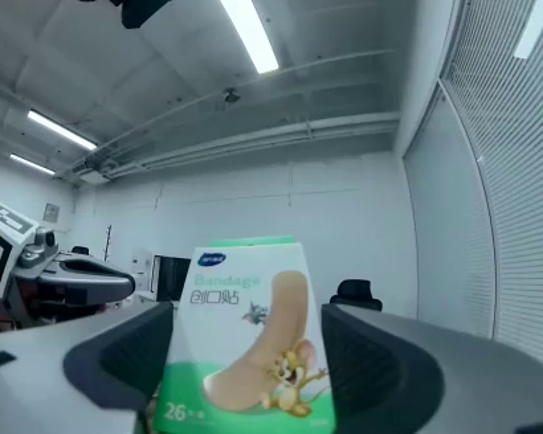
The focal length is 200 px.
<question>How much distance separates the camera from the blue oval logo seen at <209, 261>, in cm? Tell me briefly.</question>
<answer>About 11 cm.</answer>
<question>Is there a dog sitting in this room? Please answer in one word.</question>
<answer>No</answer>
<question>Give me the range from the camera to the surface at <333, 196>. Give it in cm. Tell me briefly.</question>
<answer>239 cm, roughly.</answer>
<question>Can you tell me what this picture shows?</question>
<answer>A gripper's two dark fingers are around a green and white box of bandages with a cartoon mouse on it, in a white room with strip lights on the ceiling.</answer>
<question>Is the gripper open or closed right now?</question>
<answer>Closed around a box</answer>
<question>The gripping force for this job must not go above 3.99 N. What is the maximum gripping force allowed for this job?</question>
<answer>The maximum gripping force allowed is 3.99 N.</answer>
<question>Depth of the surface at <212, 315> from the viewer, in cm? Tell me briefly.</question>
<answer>9 cm, roughly.</answer>
